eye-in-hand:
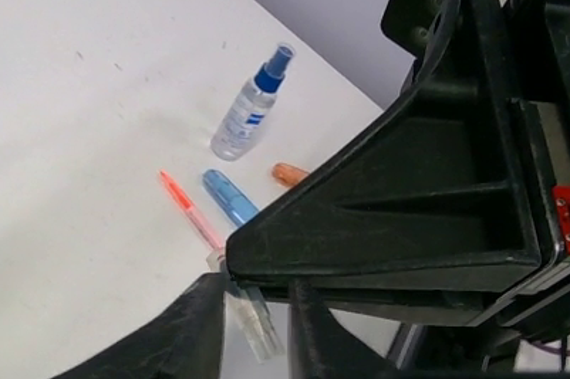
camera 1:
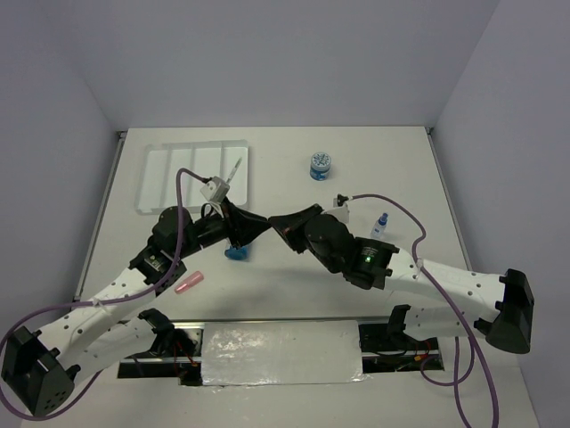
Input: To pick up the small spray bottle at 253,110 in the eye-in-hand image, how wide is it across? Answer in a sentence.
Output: A grasp on the small spray bottle at 253,110 in the eye-in-hand image requires a jaw opening of about 0.030 metres.
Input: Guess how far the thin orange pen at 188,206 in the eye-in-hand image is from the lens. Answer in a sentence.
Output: The picture puts the thin orange pen at 188,206 in the eye-in-hand image at a depth of 0.485 metres.
